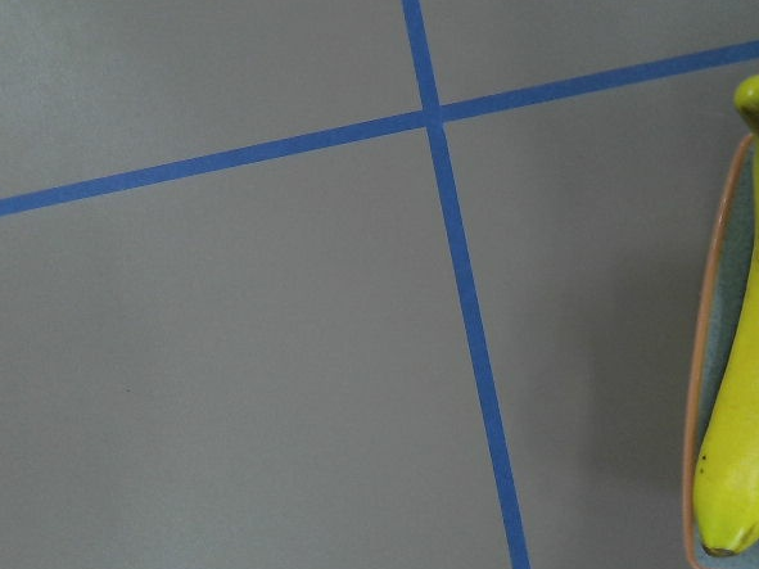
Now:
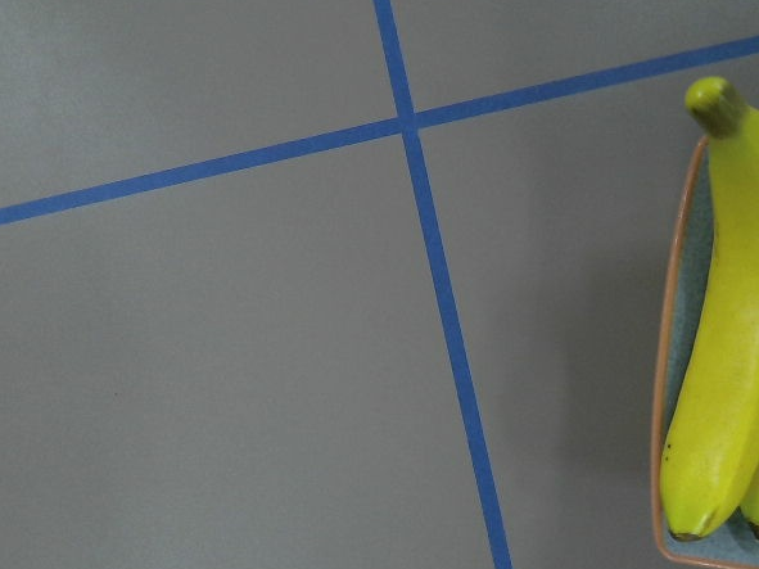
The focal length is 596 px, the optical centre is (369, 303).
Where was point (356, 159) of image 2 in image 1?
[378, 153]
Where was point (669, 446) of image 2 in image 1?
[704, 457]
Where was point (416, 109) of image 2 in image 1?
[442, 102]
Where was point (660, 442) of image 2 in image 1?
[694, 453]
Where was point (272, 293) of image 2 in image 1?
[290, 290]
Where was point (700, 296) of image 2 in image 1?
[737, 302]
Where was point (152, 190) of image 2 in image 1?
[167, 181]
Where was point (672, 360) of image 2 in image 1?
[706, 368]
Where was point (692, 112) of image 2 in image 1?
[742, 111]
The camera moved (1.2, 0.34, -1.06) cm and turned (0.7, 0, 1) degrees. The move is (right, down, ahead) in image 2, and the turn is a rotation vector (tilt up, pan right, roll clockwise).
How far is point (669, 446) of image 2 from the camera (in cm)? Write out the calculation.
Match in image 1: (704, 457)
Lens distortion: small
Corrected for the turn = (704, 457) rotated by (-0.7, 0, -1) degrees = (708, 459)
Parallax in x = 708 - 669 = 39 px
Pixels from centre = 708 - 369 = 339 px
Depth = (focal length × move right - pixels from centre × move ahead) / parallax = (596 × 1.2 - 339 × (-1.06)) / 39 = (715.2 - (-359.34)) / 39 = 1074.54 / 39 = 27.6 cm
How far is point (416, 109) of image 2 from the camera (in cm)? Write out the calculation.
Match in image 1: (442, 102)
Lens distortion: small
Corrected for the turn = (442, 102) rotated by (-0.7, 0, -1) degrees = (438, 109)
Parallax in x = 438 - 416 = 22 px
Pixels from centre = 438 - 369 = 69 px
Depth = (focal length × move right - pixels from centre × move ahead) / parallax = (596 × 1.2 - 69 × (-1.06)) / 22 = (715.2 - (-73.14)) / 22 = 788.34 / 22 = 35.8 cm
